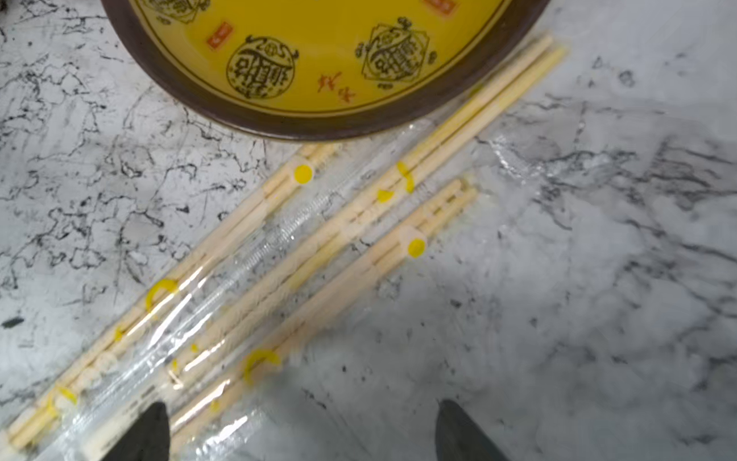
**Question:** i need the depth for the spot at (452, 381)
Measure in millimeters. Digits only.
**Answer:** 128

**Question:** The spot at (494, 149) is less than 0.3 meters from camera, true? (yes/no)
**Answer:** yes

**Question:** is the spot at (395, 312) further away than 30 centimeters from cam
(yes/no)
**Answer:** no

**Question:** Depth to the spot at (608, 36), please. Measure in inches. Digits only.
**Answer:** 5.2

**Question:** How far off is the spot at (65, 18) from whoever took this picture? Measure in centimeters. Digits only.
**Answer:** 12.4

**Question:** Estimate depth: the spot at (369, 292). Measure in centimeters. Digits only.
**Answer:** 12.7

